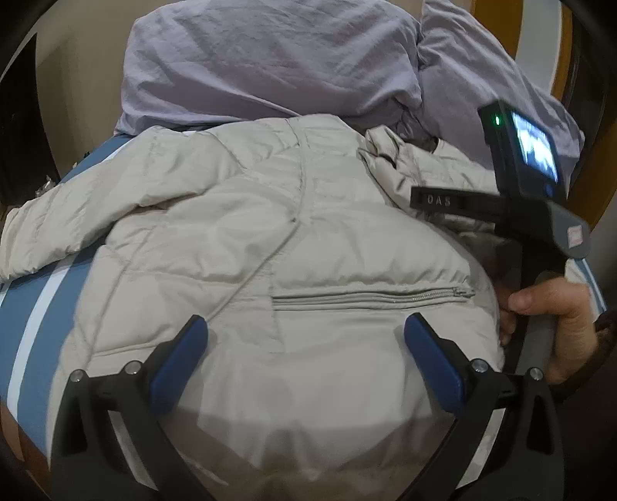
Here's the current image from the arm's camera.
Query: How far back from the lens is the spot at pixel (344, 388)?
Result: It's about 8.1cm away.
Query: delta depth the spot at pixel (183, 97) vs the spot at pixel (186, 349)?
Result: 23.8cm farther.
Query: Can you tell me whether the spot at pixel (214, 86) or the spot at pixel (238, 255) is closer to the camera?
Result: the spot at pixel (238, 255)
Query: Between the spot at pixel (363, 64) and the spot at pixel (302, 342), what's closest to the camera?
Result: The spot at pixel (302, 342) is closer to the camera.
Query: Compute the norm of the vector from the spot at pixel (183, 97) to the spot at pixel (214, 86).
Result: I'd say 6.7cm.
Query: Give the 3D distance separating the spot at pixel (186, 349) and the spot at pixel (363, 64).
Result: 44.8cm or so.
